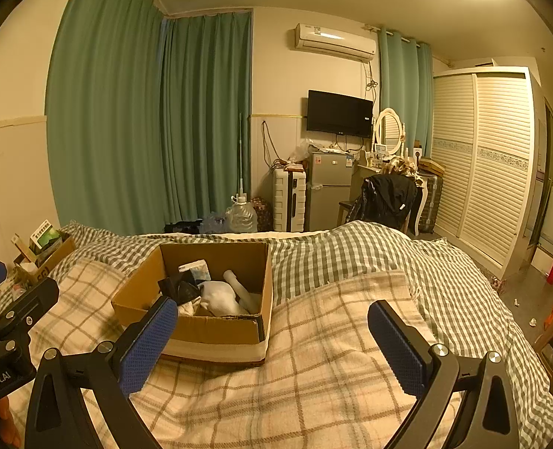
<question>Find the real distance, not the image one, between the white plush toy at [218, 298] and pixel [274, 118]. Report lengths in meters. Leave out the unit.</question>
<answer>2.16</answer>
<question>Guess how far pixel [148, 147] is from the lens. Report lengths in meters. Leave out the unit.</question>
<answer>1.76</answer>
<question>Of the two, pixel [230, 114] and pixel [278, 320], which is closest to the camera?</question>
<answer>pixel [278, 320]</answer>
<question>Is the white plush toy at [218, 298] at less than 0.23m from the camera? Write 1 for yes and 0 for no.</question>
<answer>0</answer>
<question>What's the camera's distance to pixel [375, 92] (meters)? Leave out the unit.</question>
<answer>2.12</answer>
<question>In the actual world, pixel [453, 137] is how far from pixel [278, 320] (meters)? Leave out the unit.</question>
<answer>2.85</answer>
<question>Is the distance from the camera to pixel [274, 118] smaller than the distance from the camera to pixel [109, 361]? Write 1 for yes and 0 for no.</question>
<answer>0</answer>
<question>How far back from the lens is pixel [453, 137] (meters)? Leave out the unit.</question>
<answer>1.93</answer>
